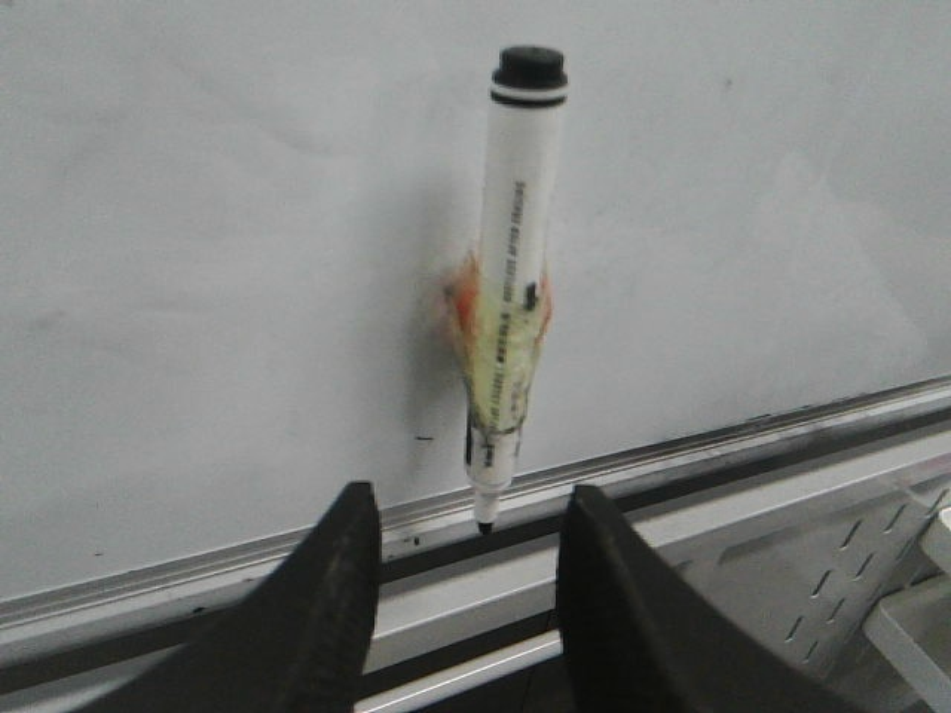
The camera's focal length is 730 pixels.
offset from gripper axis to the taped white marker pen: right: 0.01 m, then up: 0.02 m
